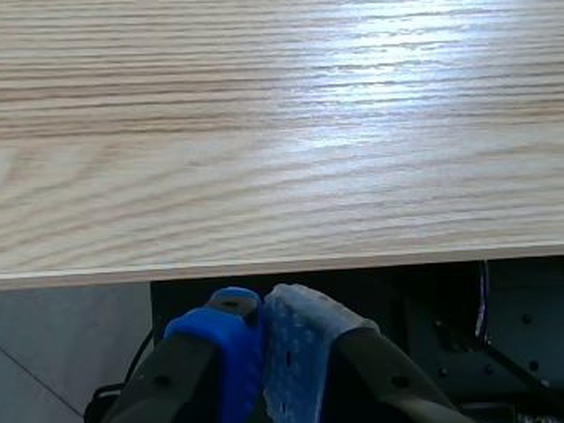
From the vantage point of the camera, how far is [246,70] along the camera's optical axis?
0.577 feet

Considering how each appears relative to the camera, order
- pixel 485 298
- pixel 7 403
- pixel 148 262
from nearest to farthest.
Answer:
pixel 148 262 < pixel 485 298 < pixel 7 403

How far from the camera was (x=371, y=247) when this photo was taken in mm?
169

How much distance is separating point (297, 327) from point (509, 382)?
0.328 m

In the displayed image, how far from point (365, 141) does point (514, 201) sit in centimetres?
4.5

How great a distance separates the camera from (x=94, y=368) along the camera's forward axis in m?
0.832

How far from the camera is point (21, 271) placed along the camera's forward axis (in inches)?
5.91

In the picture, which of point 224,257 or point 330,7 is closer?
point 224,257

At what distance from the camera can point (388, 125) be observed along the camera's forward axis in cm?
17.9

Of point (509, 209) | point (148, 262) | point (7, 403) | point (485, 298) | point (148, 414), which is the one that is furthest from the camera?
point (7, 403)

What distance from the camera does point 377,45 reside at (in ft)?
0.608

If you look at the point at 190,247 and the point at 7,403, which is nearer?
the point at 190,247

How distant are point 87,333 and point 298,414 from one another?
31.17 inches

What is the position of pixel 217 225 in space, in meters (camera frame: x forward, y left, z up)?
(0.163, 0.017, -0.004)

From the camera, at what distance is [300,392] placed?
11.2 cm

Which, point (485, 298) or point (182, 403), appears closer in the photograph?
point (182, 403)

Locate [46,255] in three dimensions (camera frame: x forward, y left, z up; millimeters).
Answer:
(152, 59, -11)

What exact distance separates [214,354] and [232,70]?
0.098 m

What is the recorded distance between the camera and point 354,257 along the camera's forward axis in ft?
0.551

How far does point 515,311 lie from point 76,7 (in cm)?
33.6

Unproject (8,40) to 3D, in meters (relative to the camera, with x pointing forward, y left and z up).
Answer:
(0.166, 0.073, 0.046)

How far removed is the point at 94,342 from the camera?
0.841 meters

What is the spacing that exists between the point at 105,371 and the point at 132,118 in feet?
2.434
